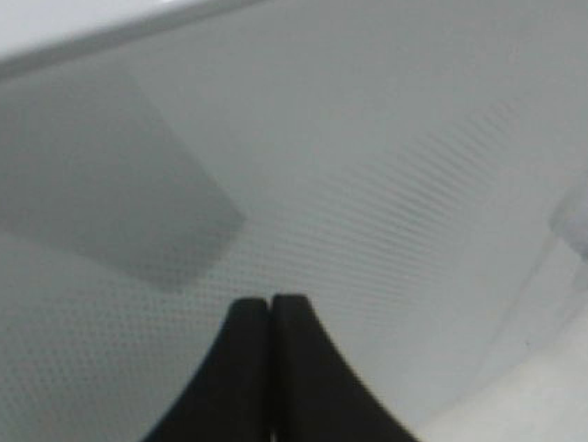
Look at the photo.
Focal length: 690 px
Operator: What is the depth value of point x=535, y=75? Round it.
Robot: 13 centimetres
Operator: Let me know the depth of point x=558, y=32. Round it.
Robot: 12 centimetres
Operator: What distance is point x=395, y=7 from the camera at? Round it.
Robot: 10 centimetres
Operator: How far does the camera sit from point x=46, y=112? Round it.
Robot: 8 centimetres
Operator: Camera distance of point x=425, y=55? Round it.
Robot: 11 centimetres
